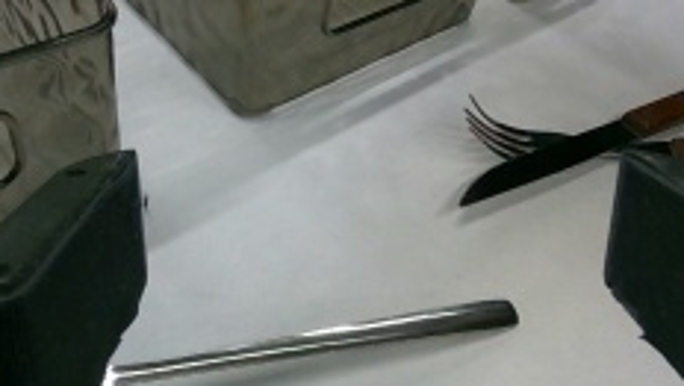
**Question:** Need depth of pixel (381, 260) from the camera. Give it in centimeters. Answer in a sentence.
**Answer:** From the lens, pixel (381, 260) is about 22.8 cm away.

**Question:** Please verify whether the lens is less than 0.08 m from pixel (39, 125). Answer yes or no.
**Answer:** No

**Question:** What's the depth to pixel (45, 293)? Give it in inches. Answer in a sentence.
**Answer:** From the viewpoint of this photo, pixel (45, 293) is 2.6 in away.

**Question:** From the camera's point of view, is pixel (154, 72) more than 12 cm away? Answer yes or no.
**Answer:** Yes

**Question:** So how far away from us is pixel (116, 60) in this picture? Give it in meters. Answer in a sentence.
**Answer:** Seen from the camera, pixel (116, 60) lies at a depth of 0.269 m.

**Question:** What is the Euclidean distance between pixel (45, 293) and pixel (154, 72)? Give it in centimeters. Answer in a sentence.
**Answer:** The segment joining pixel (45, 293) and pixel (154, 72) has a length of 21.7 cm.

